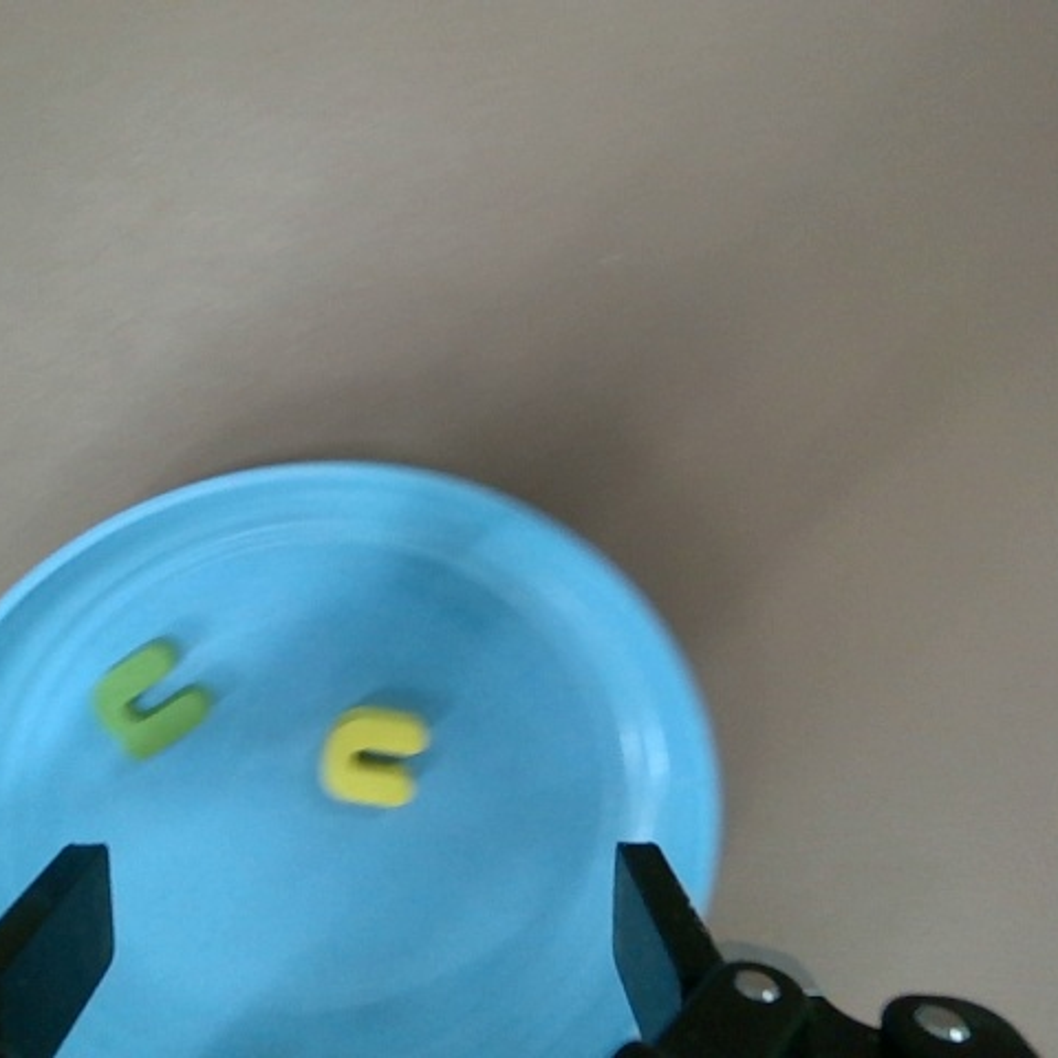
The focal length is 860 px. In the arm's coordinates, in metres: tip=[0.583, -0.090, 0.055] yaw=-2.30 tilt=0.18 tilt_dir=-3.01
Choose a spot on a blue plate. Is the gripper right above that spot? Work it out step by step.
Blue plate: at (292, 920)
Where the gripper would land: (348, 745)
Error right in the picture ≈ -0.017 m
Error up in the picture ≈ -0.050 m
Picture right, in the arm's axes = (cos(yaw), sin(yaw)) = (cos(-2.30), sin(-2.30)) = (-0.666, -0.746)
Picture up, in the arm's axes = (-sin(yaw), cos(yaw)) = (0.746, -0.666)
Move = error right × picture right + error up × picture up = -0.017 × (-0.666, -0.746) + (-0.050) × (0.746, -0.666) = (-0.026, 0.046) m
Target = tip + move = (0.583, -0.090) + (-0.026, 0.046) = (0.557, -0.044) m
Distance to move = √((-0.026)² + 0.046²) = 0.053 m
Lined up (within 0.02 m)? 0.053 ≥ 0.02, so no
